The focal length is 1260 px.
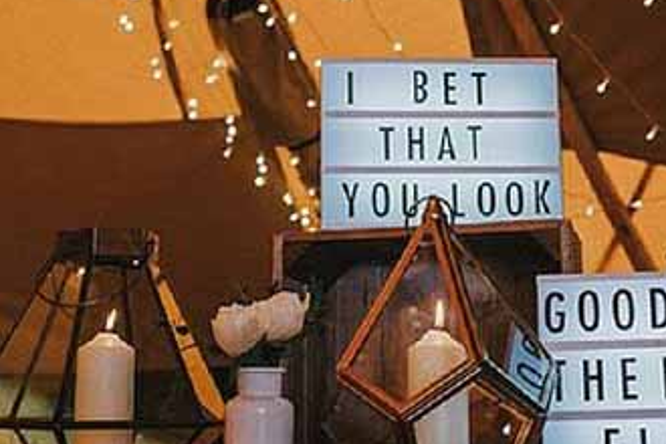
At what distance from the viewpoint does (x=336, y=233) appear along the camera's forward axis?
1422 millimetres

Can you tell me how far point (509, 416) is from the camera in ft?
4.26

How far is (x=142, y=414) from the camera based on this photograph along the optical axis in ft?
4.34

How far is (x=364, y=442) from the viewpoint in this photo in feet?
4.71

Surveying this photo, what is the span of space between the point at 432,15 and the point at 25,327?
6.00ft

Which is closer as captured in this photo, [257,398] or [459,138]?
[257,398]

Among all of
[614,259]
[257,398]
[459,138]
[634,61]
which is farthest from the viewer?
[614,259]

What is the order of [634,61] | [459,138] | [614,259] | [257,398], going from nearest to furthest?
[257,398] → [459,138] → [634,61] → [614,259]

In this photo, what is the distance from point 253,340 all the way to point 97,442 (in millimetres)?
193

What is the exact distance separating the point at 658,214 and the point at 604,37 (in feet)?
1.99

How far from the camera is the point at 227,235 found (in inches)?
121

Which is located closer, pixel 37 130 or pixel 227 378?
pixel 227 378

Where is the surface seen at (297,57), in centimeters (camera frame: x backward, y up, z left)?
(-307, 40, 9)

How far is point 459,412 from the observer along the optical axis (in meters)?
1.28

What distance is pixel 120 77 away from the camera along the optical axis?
299cm

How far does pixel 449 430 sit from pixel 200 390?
272 millimetres

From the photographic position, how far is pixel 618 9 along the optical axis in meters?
2.68

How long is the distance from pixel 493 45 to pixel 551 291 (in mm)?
1782

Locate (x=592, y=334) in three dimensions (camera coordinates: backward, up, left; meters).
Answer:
(-1.35, -0.12, -0.28)

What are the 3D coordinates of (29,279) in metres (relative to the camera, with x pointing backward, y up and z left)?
(-2.91, -0.13, 0.69)

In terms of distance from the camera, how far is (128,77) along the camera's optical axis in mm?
2998

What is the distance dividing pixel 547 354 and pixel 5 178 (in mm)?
1890

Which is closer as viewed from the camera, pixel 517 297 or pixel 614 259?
pixel 517 297
